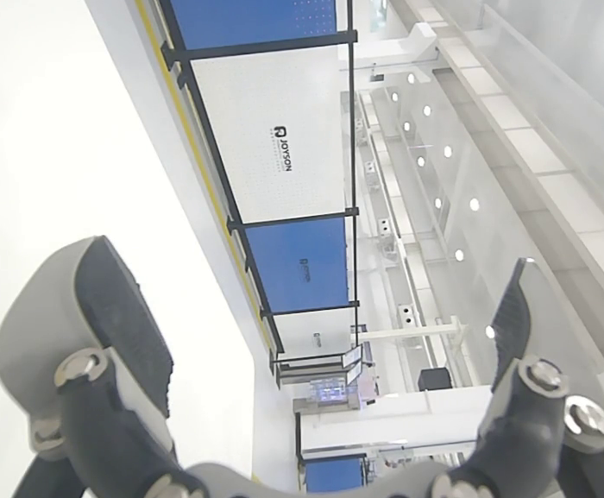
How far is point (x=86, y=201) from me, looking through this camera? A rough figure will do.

38 cm

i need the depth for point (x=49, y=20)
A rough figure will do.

34 cm

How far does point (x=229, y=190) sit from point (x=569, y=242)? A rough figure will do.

304 cm

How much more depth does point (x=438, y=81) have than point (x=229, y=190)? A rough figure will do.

260 cm

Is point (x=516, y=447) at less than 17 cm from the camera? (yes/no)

yes

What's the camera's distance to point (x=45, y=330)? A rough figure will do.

8 cm

